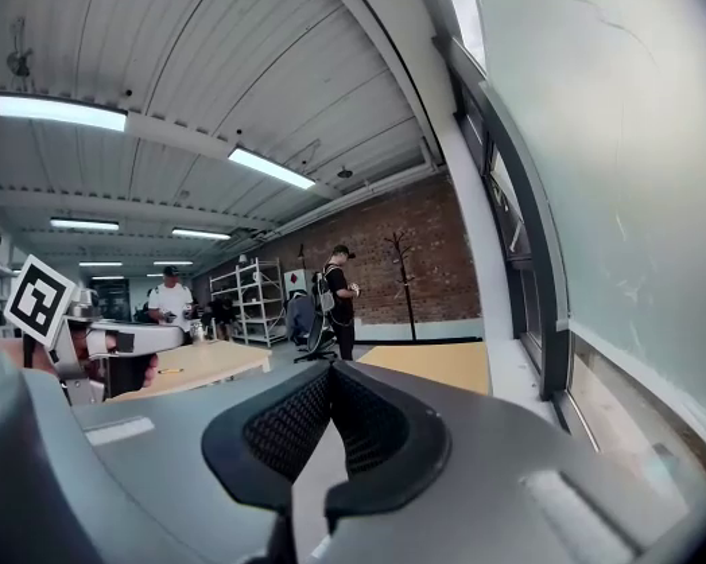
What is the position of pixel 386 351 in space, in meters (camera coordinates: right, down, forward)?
(0.185, 0.389, 1.110)

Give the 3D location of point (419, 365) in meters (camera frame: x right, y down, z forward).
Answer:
(0.293, 0.366, 0.855)

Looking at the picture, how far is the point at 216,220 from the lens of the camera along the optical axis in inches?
133.05

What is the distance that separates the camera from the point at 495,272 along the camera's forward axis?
162.6cm

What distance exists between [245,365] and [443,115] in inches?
108.66

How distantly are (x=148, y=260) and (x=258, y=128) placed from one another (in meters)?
5.859

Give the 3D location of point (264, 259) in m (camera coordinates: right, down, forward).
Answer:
(-2.278, -0.572, 4.918)

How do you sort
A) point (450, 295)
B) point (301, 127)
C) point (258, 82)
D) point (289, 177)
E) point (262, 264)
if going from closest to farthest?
point (258, 82), point (301, 127), point (289, 177), point (450, 295), point (262, 264)

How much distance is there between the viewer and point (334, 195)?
3.480 meters

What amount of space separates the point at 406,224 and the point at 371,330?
1904 millimetres

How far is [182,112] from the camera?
3.604 ft

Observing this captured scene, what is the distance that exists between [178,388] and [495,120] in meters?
2.040

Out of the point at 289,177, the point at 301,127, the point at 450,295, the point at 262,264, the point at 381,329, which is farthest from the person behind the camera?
the point at 262,264

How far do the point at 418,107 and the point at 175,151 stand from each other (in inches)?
107.02

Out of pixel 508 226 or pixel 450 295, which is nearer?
pixel 508 226

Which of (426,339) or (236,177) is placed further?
(426,339)

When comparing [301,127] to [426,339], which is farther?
[426,339]

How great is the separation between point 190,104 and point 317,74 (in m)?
1.176

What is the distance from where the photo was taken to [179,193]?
7.645ft

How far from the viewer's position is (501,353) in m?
1.404

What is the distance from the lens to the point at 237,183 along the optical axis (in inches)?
102.39

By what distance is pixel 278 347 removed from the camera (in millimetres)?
3939

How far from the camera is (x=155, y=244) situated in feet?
12.538
